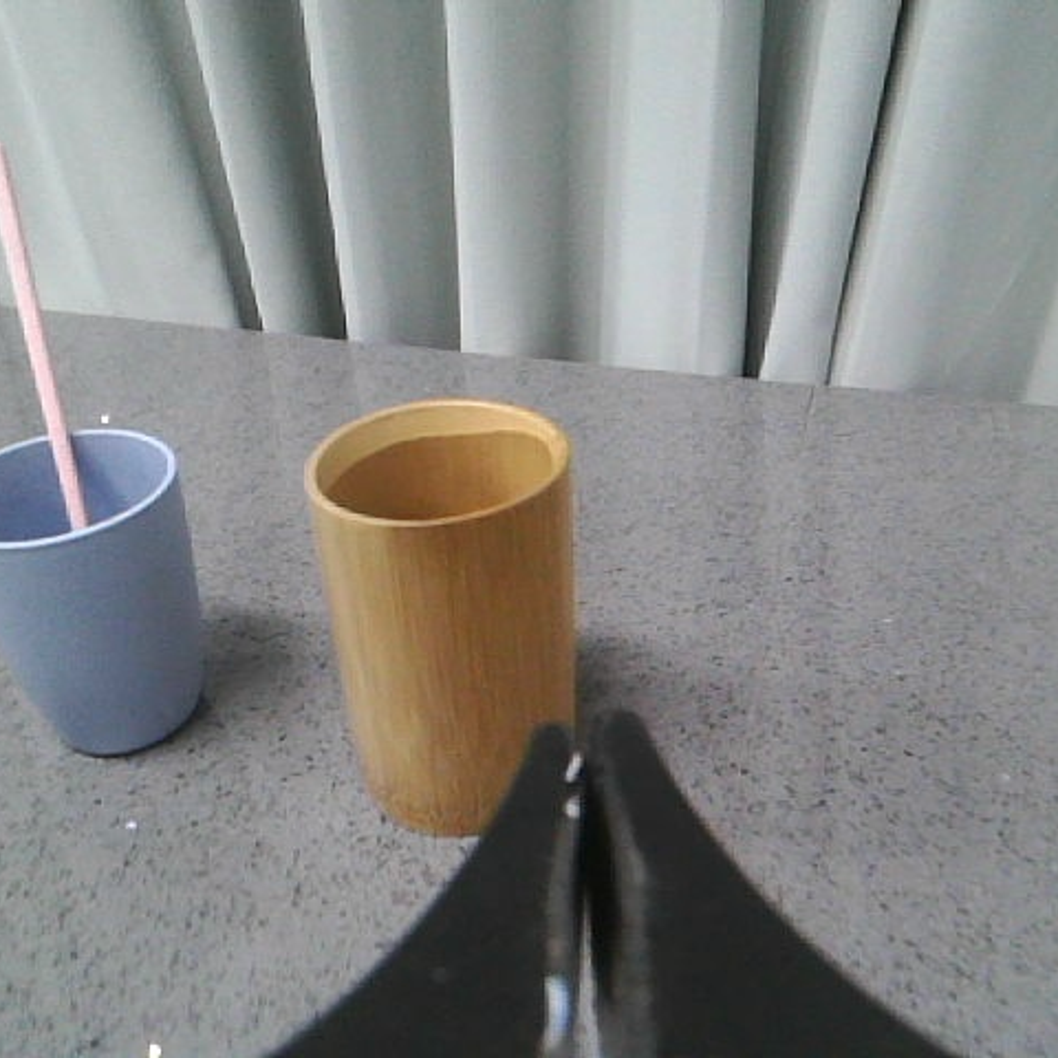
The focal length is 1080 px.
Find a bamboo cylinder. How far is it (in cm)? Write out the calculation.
Pixel: (441, 607)
Endpoints: (336, 639), (574, 593)
Size in pixels = √((574 − 336)² + (639 − 593)²) = 242 px
Physical size ≈ 7.7 cm
Depth = focal length × physical size ÷ size in pixels = 1080 × 7.7 ÷ 242 = 34.4 cm
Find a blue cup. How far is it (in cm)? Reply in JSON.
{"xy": [82, 585], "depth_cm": 35.4}
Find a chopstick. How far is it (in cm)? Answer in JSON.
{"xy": [31, 329], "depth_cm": 39.3}
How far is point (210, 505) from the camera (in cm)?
56.4
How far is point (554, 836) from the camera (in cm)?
8.8
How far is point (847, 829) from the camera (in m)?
0.373
